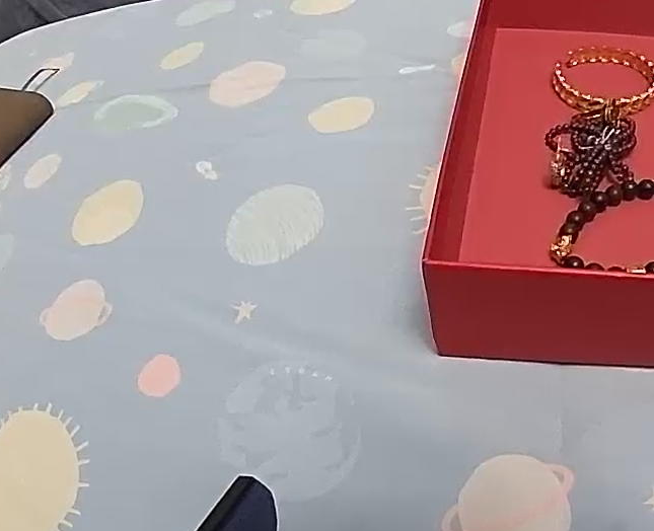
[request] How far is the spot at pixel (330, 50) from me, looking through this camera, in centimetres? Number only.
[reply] 37.7
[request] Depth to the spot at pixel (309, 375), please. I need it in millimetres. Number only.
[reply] 226
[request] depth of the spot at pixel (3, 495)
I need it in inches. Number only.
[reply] 8.8
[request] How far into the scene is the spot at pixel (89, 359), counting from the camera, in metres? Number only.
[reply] 0.258
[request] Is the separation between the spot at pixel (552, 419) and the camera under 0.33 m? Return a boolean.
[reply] true
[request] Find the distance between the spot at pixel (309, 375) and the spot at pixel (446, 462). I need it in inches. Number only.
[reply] 2.4
